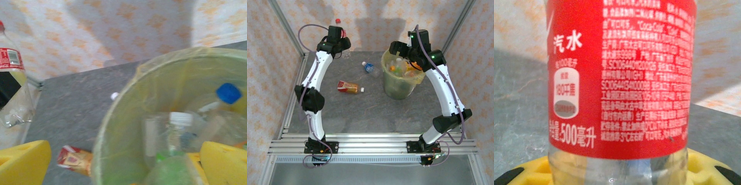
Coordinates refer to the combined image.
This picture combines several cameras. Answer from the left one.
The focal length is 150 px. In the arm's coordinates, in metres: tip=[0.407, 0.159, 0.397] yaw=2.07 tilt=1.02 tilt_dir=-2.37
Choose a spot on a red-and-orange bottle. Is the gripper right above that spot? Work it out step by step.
Red-and-orange bottle: pixel (73, 160)
Where the gripper would land: (183, 168)
Gap right in the picture ≈ -0.314 m
Gap up in the picture ≈ 0.026 m
Picture right, in the arm's axes = (cos(yaw), sin(yaw)) = (cos(2.07), sin(2.07)) = (-0.479, 0.878)
Picture up, in the arm's axes = (-sin(yaw), cos(yaw)) = (-0.878, -0.479)
Move = gap right × picture right + gap up × picture up = -0.314 × (-0.479, 0.878) + 0.026 × (-0.878, -0.479) = (0.128, -0.288) m
Goal = tip + move = (0.407, 0.159) + (0.128, -0.288) = (0.535, -0.129) m
Length of the move = √(0.128² + (-0.288)²) = 0.315 m
Lined up (within 0.02 m)? 0.315 ≥ 0.02, so no
